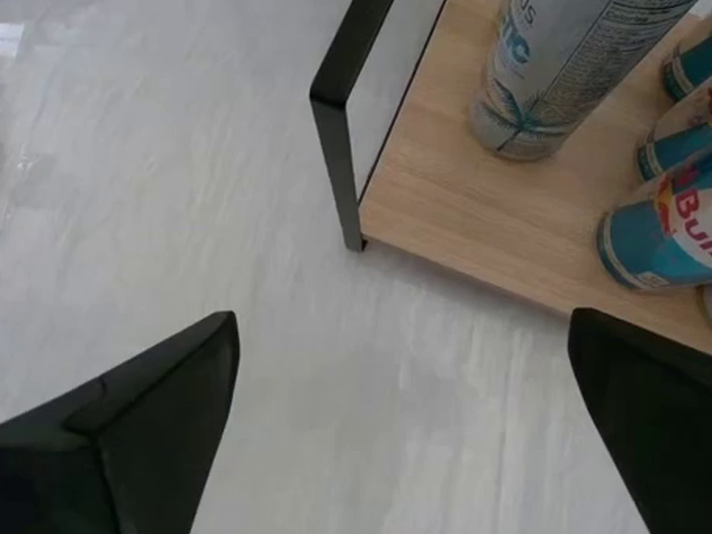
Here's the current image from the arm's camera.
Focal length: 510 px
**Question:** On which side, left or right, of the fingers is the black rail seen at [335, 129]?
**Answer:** Looks like left.

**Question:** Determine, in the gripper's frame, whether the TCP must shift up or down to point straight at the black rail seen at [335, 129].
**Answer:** Go up.

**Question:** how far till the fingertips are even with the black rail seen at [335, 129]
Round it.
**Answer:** I'd say 6 centimetres.

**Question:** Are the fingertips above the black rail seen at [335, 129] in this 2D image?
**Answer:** No.

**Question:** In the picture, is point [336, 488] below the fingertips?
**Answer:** Yes.

